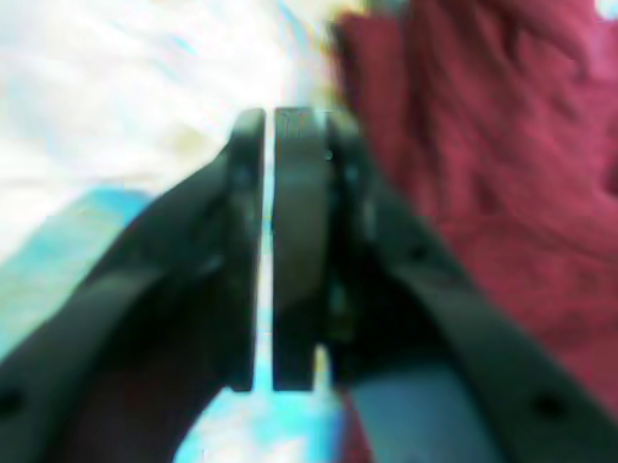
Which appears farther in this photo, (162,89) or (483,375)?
(162,89)

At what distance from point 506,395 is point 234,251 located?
0.043m

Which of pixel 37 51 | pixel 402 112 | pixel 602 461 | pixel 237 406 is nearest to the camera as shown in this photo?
pixel 602 461

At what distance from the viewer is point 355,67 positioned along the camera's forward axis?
20.4 cm

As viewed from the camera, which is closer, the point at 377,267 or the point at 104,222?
the point at 377,267

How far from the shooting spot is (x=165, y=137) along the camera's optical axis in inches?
6.79

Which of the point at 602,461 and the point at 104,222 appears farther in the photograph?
the point at 104,222

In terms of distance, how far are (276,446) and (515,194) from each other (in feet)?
0.380

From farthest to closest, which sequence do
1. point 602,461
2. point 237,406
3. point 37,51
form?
point 237,406
point 37,51
point 602,461

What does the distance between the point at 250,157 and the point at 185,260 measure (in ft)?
0.070

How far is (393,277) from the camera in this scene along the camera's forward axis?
8.4 centimetres

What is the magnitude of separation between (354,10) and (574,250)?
4.78 inches

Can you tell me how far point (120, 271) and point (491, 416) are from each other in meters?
0.048

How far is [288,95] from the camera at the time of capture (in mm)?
195

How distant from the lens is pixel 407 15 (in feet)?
0.698

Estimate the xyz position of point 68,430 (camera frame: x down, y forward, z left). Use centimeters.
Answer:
(1.8, 6.2, 2.2)

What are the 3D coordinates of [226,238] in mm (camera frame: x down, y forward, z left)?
(1, 94, 12)

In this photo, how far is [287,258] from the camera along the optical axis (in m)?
0.096

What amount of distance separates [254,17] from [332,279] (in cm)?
11.6

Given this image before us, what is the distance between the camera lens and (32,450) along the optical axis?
5.8 centimetres

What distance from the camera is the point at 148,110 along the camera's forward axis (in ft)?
0.558

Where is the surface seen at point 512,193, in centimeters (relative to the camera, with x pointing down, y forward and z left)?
(-1.4, 22.9, -7.0)

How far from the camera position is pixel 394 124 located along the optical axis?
0.209 meters
